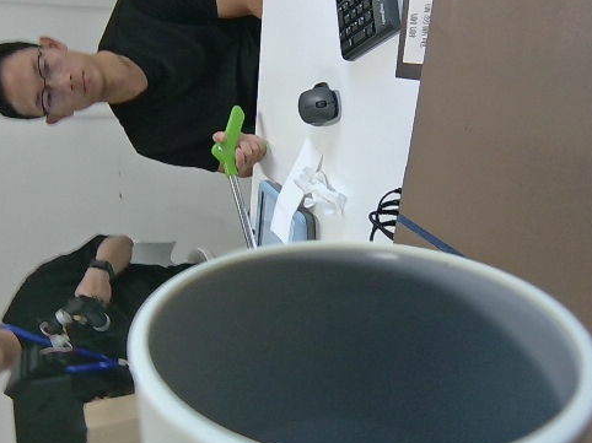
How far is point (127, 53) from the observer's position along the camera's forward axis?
1287mm

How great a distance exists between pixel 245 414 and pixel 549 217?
1.309ft

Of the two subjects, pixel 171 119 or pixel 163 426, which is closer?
pixel 163 426

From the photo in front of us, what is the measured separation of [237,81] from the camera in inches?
53.23

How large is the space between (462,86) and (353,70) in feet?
1.237

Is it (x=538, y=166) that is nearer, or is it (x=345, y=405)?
(x=345, y=405)

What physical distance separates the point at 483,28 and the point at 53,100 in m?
0.909

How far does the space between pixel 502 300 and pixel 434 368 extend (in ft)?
0.071

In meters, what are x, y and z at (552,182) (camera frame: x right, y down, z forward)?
(0.202, -0.031, 0.451)

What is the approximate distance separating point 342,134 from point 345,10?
0.191 m

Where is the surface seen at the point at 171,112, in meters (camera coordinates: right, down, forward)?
(-0.301, -0.264, 1.361)

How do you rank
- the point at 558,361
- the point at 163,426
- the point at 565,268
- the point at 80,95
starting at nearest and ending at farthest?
1. the point at 163,426
2. the point at 558,361
3. the point at 565,268
4. the point at 80,95

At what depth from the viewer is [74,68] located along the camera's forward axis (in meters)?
1.146

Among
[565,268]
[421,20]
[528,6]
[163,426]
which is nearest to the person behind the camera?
[163,426]

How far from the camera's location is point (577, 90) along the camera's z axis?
43.2 centimetres

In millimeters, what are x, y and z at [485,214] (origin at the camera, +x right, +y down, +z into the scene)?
(170, -7, 512)

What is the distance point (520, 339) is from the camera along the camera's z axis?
4.80 inches

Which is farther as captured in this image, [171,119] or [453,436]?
[171,119]

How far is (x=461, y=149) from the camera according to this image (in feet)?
1.776

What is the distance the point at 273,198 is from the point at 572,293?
706 millimetres

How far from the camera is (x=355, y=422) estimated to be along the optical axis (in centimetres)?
12.8

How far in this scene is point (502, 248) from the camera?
0.494 metres

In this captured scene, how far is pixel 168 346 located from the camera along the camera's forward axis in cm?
10.6
